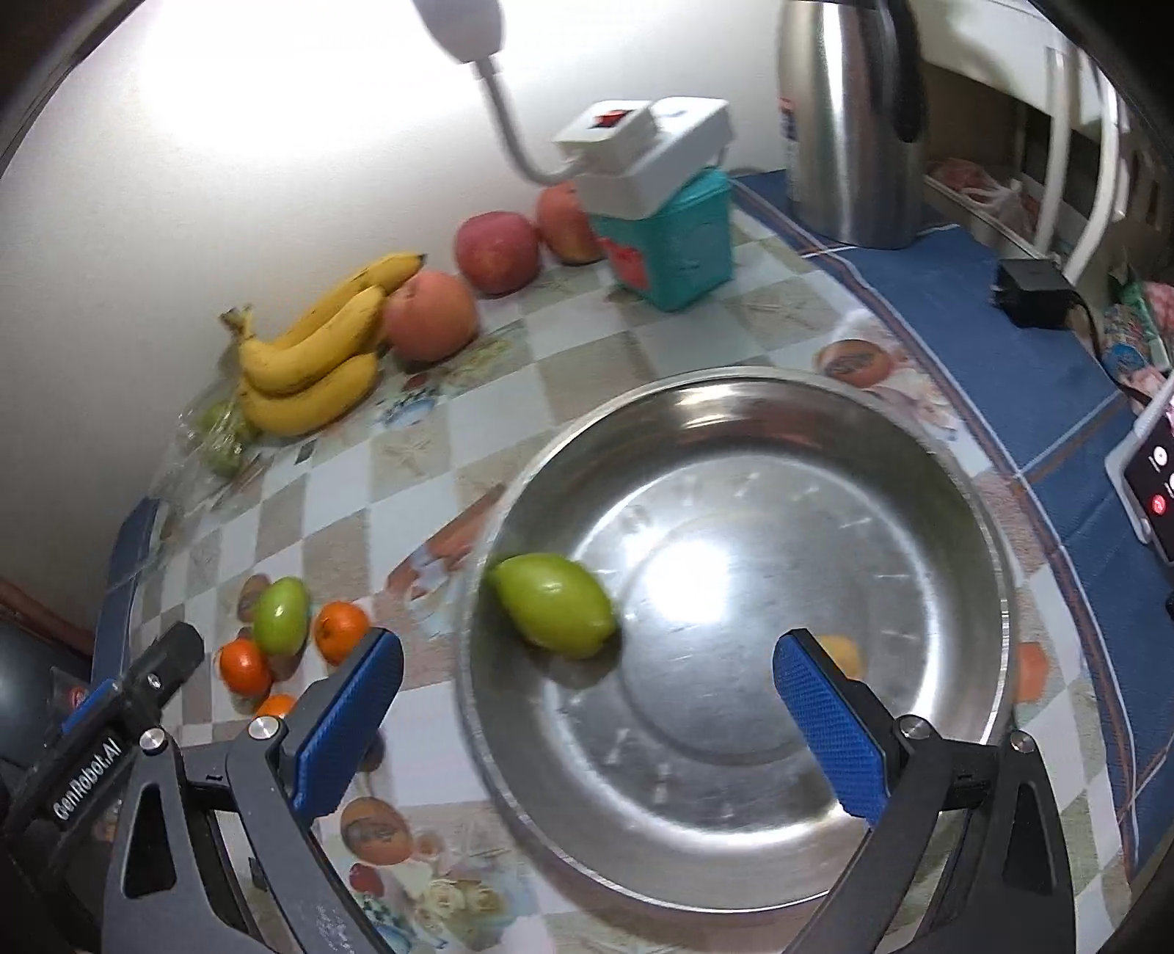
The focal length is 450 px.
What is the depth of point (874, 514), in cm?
18.0
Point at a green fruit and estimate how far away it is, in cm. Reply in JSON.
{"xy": [556, 604], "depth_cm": 17.3}
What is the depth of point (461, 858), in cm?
15.7
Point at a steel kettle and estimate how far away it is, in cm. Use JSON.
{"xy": [837, 157], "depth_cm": 22.7}
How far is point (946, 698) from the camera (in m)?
0.13
